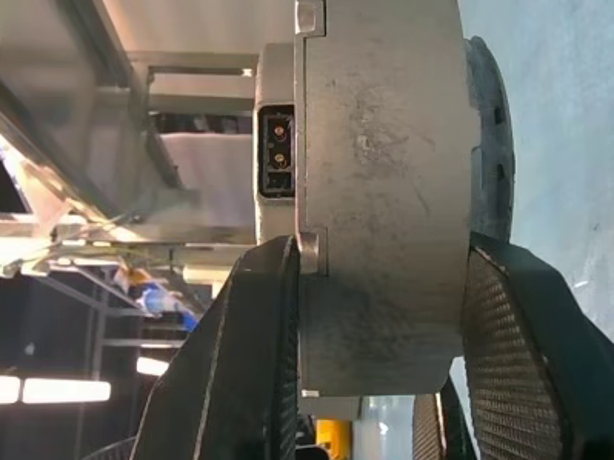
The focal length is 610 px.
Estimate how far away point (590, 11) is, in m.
0.276
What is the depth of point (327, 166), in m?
0.091
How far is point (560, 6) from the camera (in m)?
0.306
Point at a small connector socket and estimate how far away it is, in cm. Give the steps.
Position in the image: (277, 145)
Edge pixels: (276, 105), (276, 199)
Apparent span = 199 − 105 = 94 px
Real span ≈ 1.7 cm
Distance = focal length × real span ÷ apparent span = 610 × 1.7 ÷ 94 = 11.0 cm
